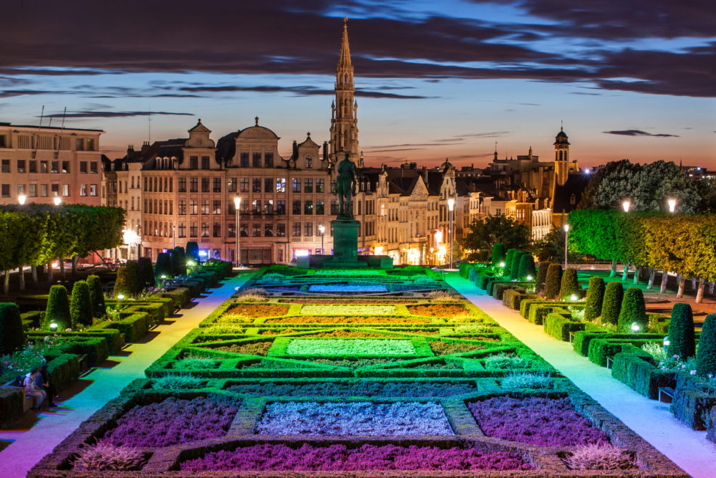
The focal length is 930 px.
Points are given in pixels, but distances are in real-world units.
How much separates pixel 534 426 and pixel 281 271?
37732mm

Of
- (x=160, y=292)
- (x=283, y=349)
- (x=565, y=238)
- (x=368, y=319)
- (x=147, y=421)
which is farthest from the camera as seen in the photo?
(x=565, y=238)

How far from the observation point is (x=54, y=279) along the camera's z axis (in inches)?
2058

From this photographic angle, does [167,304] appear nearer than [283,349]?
No

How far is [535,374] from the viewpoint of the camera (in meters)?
24.3

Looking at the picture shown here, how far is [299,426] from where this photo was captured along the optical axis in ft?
62.5

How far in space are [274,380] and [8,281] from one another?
104 feet

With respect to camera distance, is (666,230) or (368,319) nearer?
(368,319)

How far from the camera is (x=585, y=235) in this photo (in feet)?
196

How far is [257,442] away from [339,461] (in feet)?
6.54

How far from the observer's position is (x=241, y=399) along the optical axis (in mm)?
21156

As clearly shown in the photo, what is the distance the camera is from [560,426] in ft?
62.5

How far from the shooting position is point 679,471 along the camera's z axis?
51.7ft

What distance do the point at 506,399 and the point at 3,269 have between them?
3074 cm

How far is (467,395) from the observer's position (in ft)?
70.5

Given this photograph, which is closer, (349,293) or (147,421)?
(147,421)

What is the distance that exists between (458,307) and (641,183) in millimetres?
40931

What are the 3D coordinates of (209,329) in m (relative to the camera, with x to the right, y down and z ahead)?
(-4.92, 2.99, 30.83)

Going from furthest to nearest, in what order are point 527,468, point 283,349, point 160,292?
point 160,292 > point 283,349 > point 527,468

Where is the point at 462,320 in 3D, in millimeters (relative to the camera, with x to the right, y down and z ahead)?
(3798, 2976, 33969)

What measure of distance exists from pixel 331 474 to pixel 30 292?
109 ft

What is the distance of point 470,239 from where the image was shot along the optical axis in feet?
260

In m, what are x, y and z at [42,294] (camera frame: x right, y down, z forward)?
(-13.87, 2.46, 40.97)
